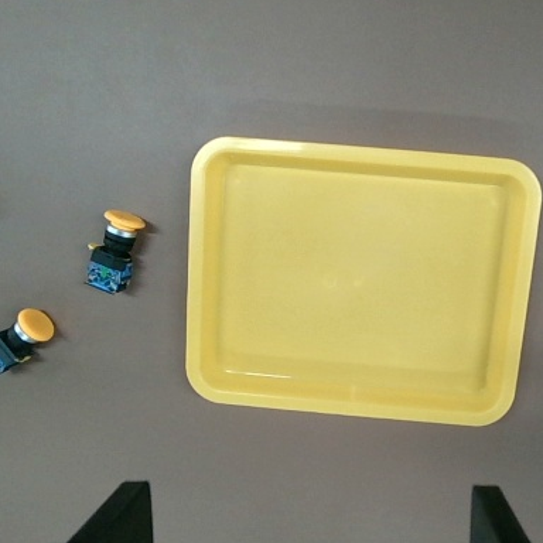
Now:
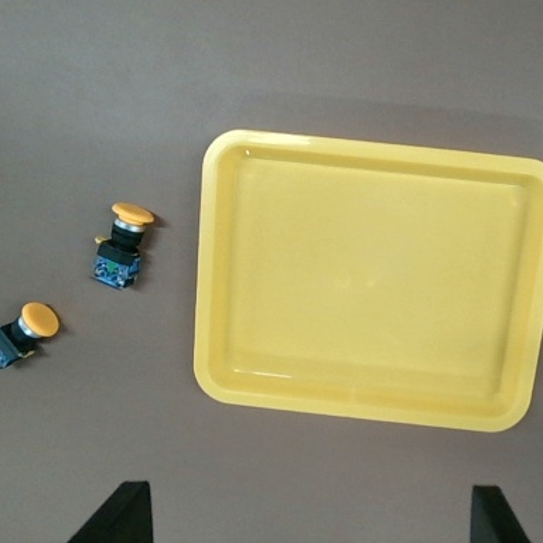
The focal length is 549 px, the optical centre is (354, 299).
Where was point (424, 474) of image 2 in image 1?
[414, 470]
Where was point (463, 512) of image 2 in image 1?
[452, 507]
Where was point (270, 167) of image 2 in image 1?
[257, 173]
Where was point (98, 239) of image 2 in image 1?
[91, 246]
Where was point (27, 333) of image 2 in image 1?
[23, 338]
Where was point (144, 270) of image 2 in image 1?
[137, 275]
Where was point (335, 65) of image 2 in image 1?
[318, 73]
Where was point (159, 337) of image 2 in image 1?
[152, 340]
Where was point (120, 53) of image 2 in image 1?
[110, 65]
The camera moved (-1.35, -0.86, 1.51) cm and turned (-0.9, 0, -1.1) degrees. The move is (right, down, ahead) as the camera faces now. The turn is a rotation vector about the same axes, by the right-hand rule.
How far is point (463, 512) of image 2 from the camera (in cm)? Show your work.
Same point in image 1: (452, 507)
Lens distortion: small
Corrected for the turn = (452, 507) rotated by (0.9, 0, 1.1) degrees = (448, 499)
Shift in x = 448 − 463 = -15 px
Pixels from centre = 448 − 354 = 94 px
Depth = (focal length × move right − pixels from centre × move ahead) ÷ shift = (549 × (-1.35) − 94 × 1.51) ÷ (-15) = (-741.15 − 141.94) ÷ (-15) = -883.09 ÷ (-15) = 58.9 cm
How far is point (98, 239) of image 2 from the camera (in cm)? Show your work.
Same point in image 1: (91, 246)
Lens distortion: small
Corrected for the turn = (91, 246) rotated by (0.9, 0, 1.1) degrees = (92, 232)
Shift in y = 232 − 239 = -7 px, too small to triangulate
Depth by eye ≈ 52.8 cm
